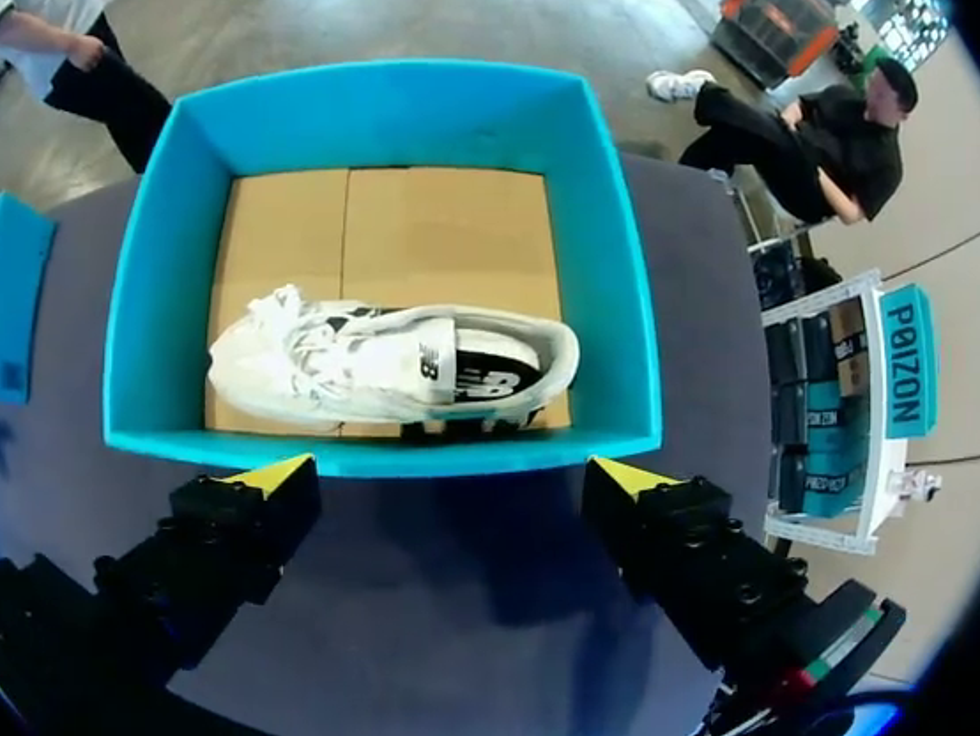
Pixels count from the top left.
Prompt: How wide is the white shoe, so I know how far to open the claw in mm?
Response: 74

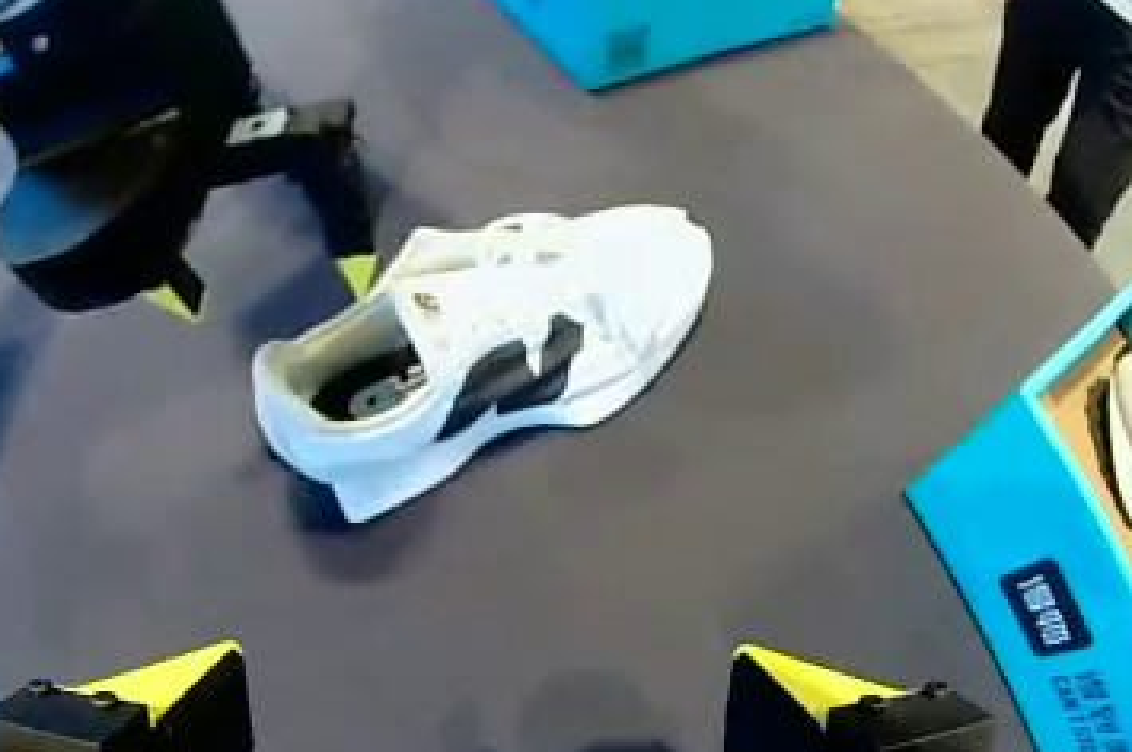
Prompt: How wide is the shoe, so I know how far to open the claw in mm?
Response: 128

